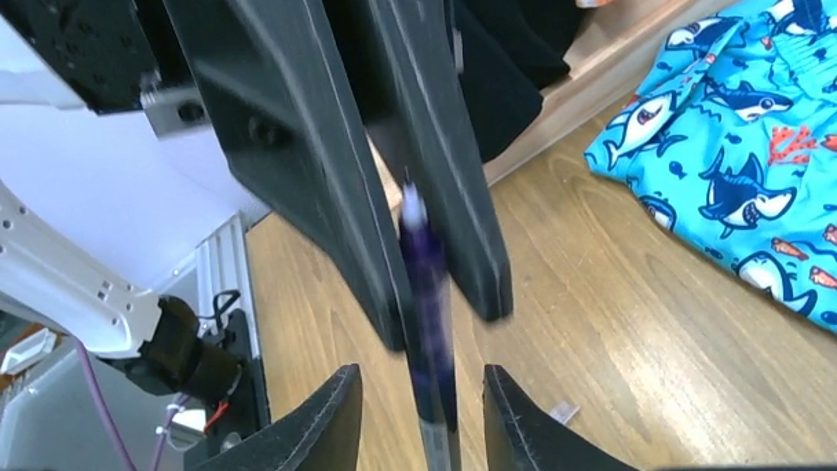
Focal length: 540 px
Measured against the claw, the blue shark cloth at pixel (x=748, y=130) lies right.
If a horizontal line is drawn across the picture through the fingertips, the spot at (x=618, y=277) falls above it.
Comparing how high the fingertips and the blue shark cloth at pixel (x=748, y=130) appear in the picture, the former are lower.
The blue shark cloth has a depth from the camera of 38.9 centimeters.
